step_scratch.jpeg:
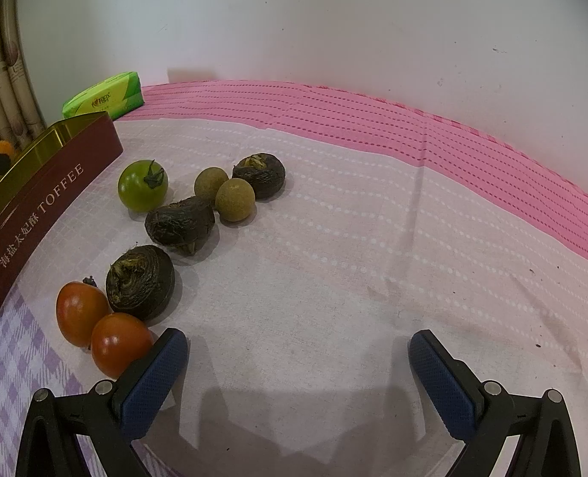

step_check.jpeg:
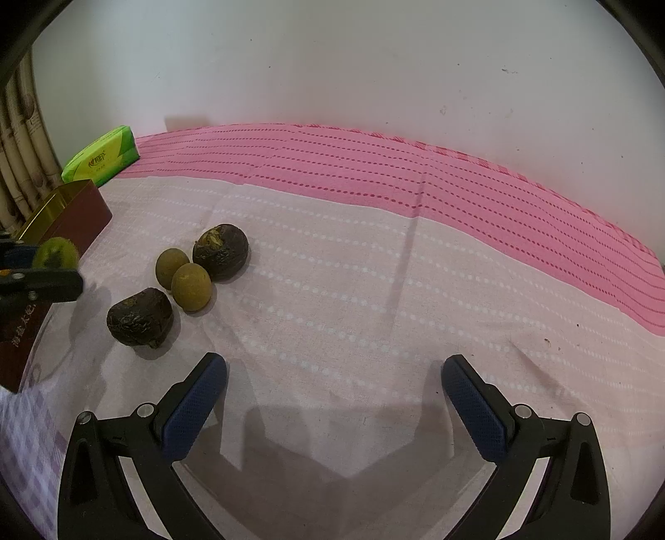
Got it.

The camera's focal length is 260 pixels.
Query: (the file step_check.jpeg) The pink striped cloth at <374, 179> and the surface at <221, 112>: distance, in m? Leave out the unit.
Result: 0.280
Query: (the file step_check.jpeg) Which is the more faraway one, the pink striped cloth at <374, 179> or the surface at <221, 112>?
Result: surface at <221, 112>
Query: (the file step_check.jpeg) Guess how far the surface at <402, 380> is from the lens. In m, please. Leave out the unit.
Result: 0.108
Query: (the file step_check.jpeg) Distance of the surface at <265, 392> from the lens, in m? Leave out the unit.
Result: 0.105
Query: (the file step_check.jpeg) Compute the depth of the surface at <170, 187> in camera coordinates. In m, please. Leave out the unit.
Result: 0.211
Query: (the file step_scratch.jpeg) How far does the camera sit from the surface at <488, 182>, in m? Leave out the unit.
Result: 0.192
